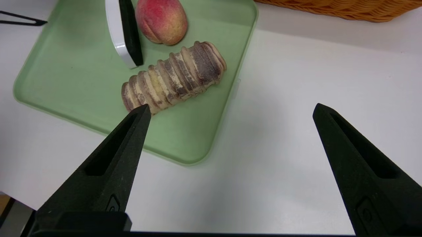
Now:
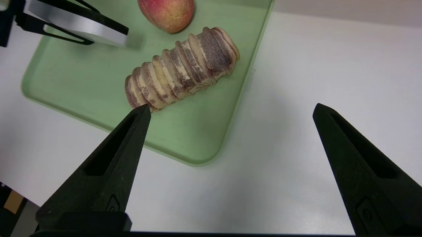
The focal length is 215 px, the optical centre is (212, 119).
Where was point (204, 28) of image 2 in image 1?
[195, 42]
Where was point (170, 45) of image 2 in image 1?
[163, 56]
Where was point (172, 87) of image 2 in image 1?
[166, 94]
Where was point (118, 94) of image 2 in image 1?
[113, 99]
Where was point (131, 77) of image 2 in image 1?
[127, 84]
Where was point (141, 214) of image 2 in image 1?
[135, 211]
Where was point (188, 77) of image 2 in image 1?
[181, 85]
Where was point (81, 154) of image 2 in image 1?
[76, 156]
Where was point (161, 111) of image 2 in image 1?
[155, 116]
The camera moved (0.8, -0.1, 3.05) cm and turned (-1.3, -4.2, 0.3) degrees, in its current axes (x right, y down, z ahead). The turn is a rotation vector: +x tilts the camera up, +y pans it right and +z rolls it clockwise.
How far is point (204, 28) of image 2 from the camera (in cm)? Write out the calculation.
Match in image 1: (195, 42)
Lens distortion: small
With the camera's turn undone = (195, 42) rotated by (1.3, 4.2, -0.3) degrees = (210, 37)
Parallax in y = 37 − 28 = 9 px, too small to triangulate
Depth ≈ 26.1 cm
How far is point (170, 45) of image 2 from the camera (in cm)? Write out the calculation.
Match in image 1: (163, 56)
Lens distortion: small
With the camera's turn undone = (163, 56) rotated by (1.3, 4.2, -0.3) degrees = (179, 52)
Parallax in x = 179 − 170 = 9 px, too small to triangulate
Depth ≈ 31.2 cm
